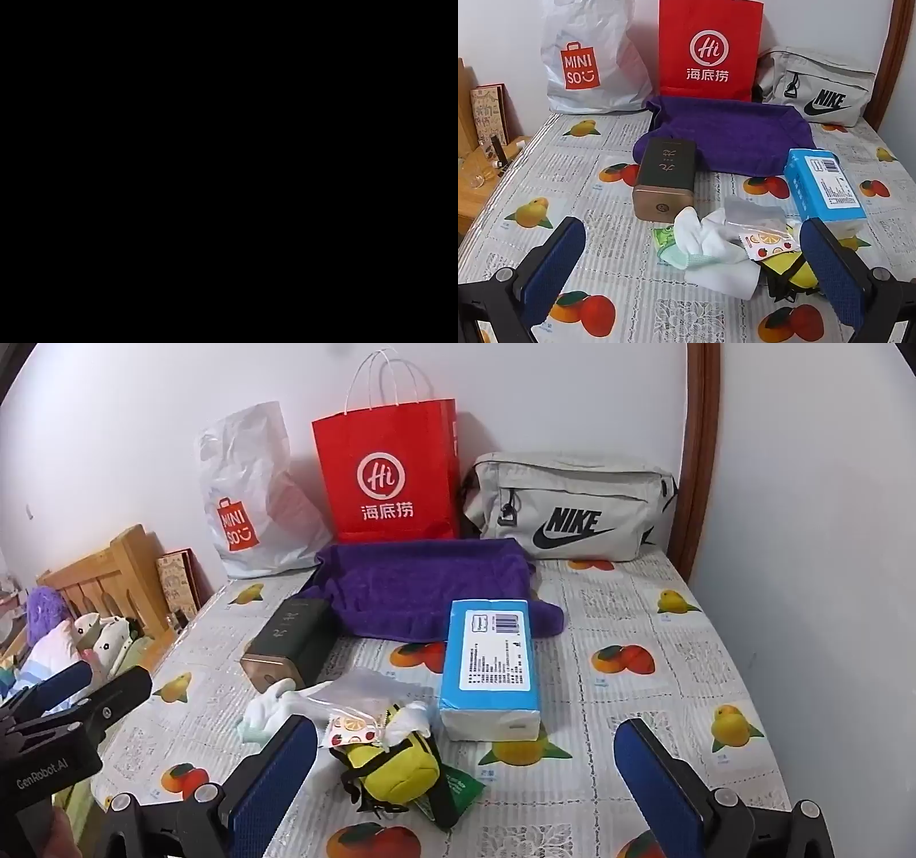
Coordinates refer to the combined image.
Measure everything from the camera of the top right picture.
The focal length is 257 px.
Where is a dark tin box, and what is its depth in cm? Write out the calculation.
Location: (667, 178)
Opposite edges: (637, 178), (694, 182)
Apparent span = sqrt((694 - 637)**2 + (182 - 178)**2) = 57 px
Physical span ~ 7.5 cm
Distance = focal length * physical span / apparent span = 257 * 7.5 / 57 = 33.8 cm
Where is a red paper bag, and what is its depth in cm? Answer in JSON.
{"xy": [710, 44], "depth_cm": 53.1}
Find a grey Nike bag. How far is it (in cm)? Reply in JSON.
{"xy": [819, 90], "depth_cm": 56.8}
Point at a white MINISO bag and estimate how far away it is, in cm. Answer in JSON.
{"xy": [591, 44], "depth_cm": 44.3}
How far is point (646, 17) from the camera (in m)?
0.60
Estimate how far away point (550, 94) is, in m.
0.54
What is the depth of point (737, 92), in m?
0.60
